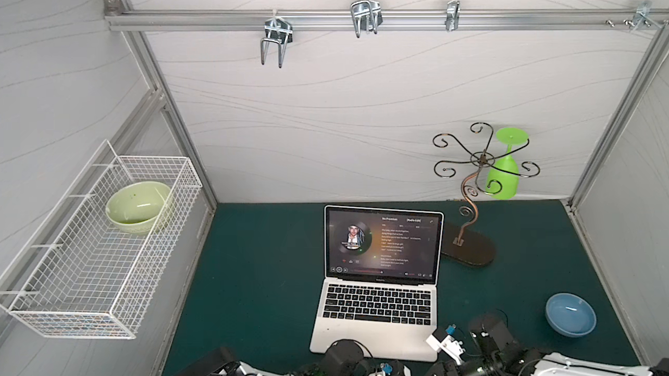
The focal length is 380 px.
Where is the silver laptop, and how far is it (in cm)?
(382, 279), 103.4 cm
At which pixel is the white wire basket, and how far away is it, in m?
(127, 214), 0.757 m
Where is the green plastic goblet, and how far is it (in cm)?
(504, 173), 86.2 cm
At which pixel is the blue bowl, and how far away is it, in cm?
(570, 314), 97.5 cm
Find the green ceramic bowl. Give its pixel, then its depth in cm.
(135, 208), 74.8 cm
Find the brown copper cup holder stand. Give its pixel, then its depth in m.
(462, 242), 1.116 m
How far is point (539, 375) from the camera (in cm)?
61.9
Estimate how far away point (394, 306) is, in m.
0.988
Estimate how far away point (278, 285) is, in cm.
103.8
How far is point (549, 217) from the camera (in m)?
1.220
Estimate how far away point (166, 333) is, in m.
1.005
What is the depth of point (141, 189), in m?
0.734
